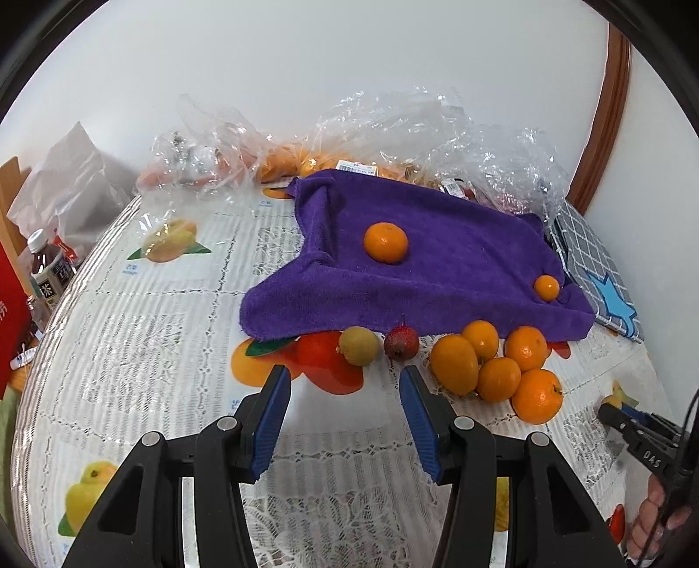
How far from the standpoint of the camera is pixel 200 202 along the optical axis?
0.843 ft

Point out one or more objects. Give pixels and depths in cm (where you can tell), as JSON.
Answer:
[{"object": "yellow-green fruit", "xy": [358, 346], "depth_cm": 16.2}, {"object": "red box", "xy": [8, 328]}, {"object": "white bag", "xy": [74, 184]}, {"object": "purple towel", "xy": [437, 271], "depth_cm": 25.3}, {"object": "small red fruit", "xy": [401, 343], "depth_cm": 16.9}]

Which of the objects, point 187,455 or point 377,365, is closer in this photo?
point 187,455

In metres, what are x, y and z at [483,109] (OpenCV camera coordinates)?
(0.272, -0.382, 0.377)

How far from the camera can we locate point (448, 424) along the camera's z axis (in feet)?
0.243

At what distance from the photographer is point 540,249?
0.317 meters

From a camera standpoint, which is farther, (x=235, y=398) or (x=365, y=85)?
(x=365, y=85)

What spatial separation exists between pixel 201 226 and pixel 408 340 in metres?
0.228

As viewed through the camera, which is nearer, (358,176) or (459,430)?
(459,430)

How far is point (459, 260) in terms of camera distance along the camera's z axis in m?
0.278

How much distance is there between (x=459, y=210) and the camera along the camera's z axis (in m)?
0.342

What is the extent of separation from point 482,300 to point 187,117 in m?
0.369

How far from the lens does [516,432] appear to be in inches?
5.93

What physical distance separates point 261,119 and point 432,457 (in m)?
0.484

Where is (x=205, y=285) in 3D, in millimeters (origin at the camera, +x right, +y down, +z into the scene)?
(-111, -14, 192)

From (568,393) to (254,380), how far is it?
0.271 m

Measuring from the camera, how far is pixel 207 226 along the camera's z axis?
245 mm

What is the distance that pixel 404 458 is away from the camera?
133 mm
